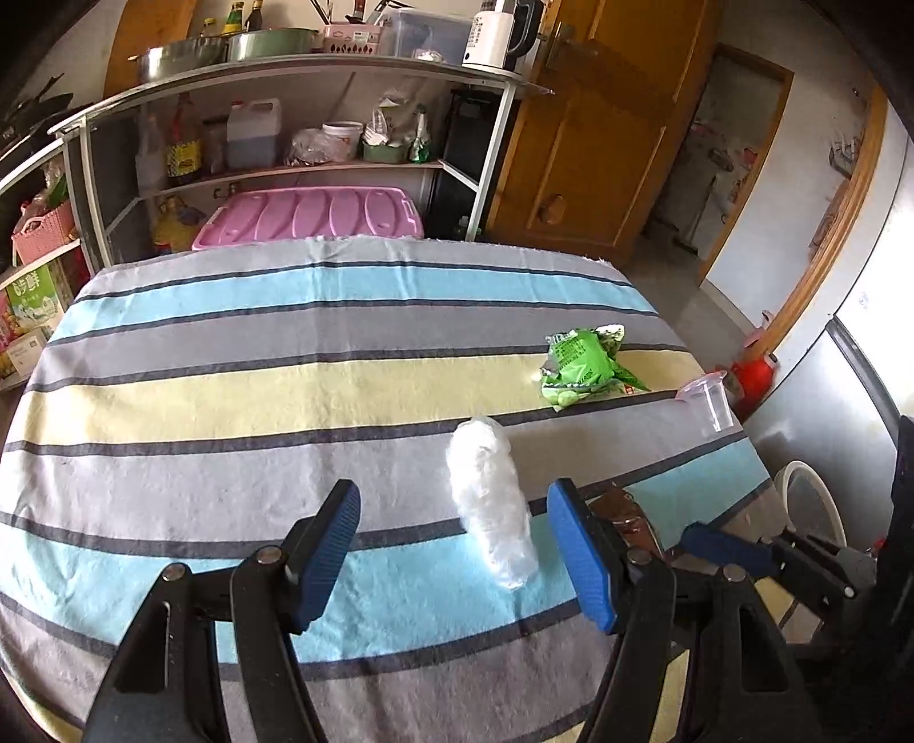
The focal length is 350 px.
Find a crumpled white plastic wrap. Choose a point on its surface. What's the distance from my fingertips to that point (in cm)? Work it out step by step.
Where the fingertips would meet: pixel (451, 485), depth ≈ 13.1 cm
Crumpled white plastic wrap: pixel (494, 498), depth ≈ 12.9 cm
Ahead = object depth - fingertip depth = 12.9 - 13.1 = -0.2 cm
Right of the fingertips ≈ 1.6 cm
Down from the fingertips ≈ 0.5 cm
Total distance = √(ahead² + right² + down²) = √((-0.2)² + 1.6² + 0.5²) = 1.7 cm
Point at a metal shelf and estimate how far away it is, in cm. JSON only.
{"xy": [286, 115], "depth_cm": 72.5}
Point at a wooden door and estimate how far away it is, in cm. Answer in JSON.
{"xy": [600, 115], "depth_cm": 79.2}
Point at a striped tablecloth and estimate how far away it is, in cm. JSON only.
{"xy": [229, 400], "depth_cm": 15.6}
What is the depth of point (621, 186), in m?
1.065
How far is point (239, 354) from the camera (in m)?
0.176
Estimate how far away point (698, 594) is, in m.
0.060
